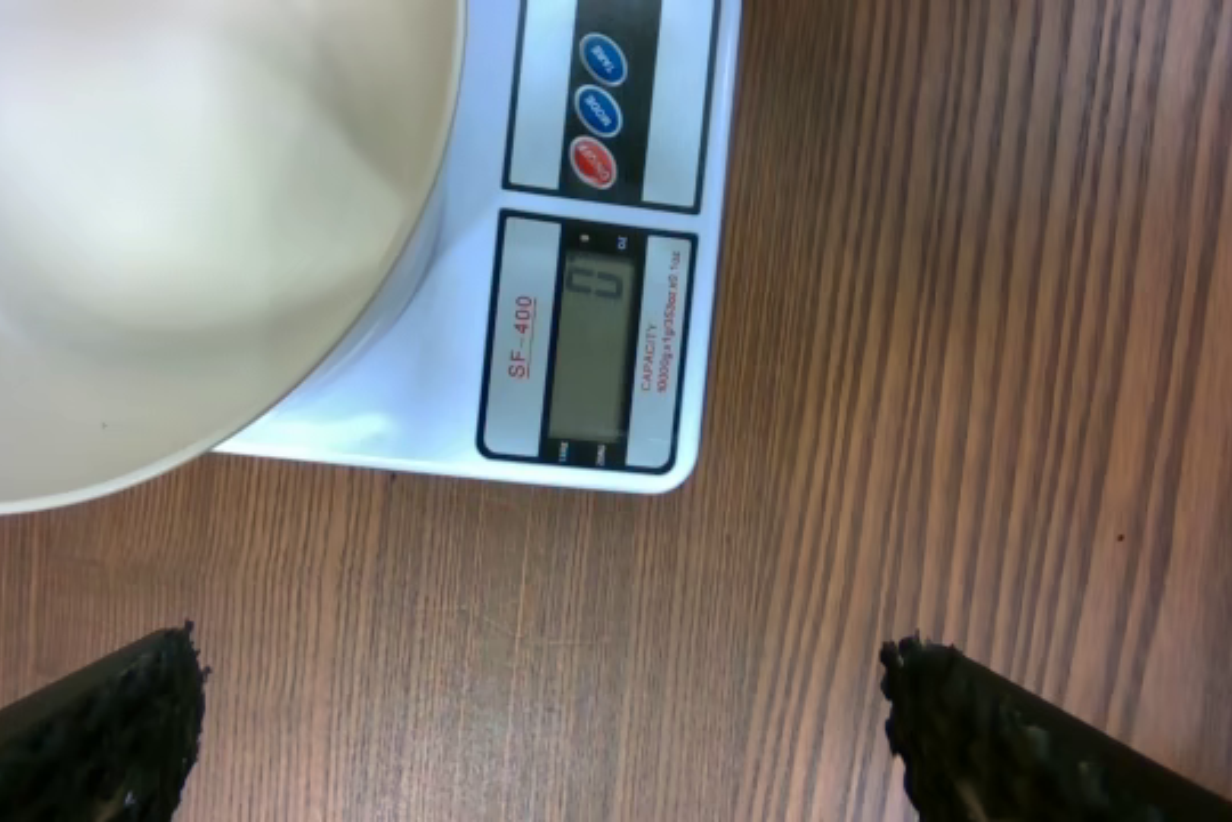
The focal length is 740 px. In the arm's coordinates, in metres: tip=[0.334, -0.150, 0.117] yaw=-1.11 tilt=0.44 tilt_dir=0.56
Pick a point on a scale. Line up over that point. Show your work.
Scale: pixel (528, 384)
Spot straight below the gripper: (581, 519)
Gap right in the picture: about -0.014 m
Gap up in the picture: about 0.040 m
Picture right, in the arm's axes = (cos(yaw), sin(yaw)) = (cos(-1.11), sin(-1.11)) = (0.445, -0.896)
Picture up, in the arm's axes = (-sin(yaw), cos(yaw)) = (0.896, 0.445)
Move = gap right * picture right + gap up * picture up = -0.014 * (0.445, -0.896) + 0.040 * (0.896, 0.445) = (0.030, 0.030) m
New position = tip + move = (0.334, -0.150) + (0.030, 0.030) = (0.364, -0.120) m
Length of the move = sqrt(0.030^2 + 0.030^2) = 0.042 m
Lined up before moving (within 0.02 m)? 0.042 >= 0.02, so no
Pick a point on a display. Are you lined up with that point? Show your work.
Display: pixel (589, 391)
Spot straight below the gripper: (581, 519)
Gap right in the picture: about 0.003 m
Gap up in the picture: about 0.039 m
Picture right, in the arm's axes = (cos(yaw), sin(yaw)) = (cos(-1.11), sin(-1.11)) = (0.445, -0.896)
Picture up, in the arm's axes = (-sin(yaw), cos(yaw)) = (0.896, 0.445)
Move = gap right * picture right + gap up * picture up = 0.003 * (0.445, -0.896) + 0.039 * (0.896, 0.445) = (0.036, 0.015) m
New position = tip + move = (0.334, -0.150) + (0.036, 0.015) = (0.370, -0.135) m
Length of the move = sqrt(0.036^2 + 0.015^2) = 0.039 m
Lined up (within 0.02 m)? 0.039 >= 0.02, so no
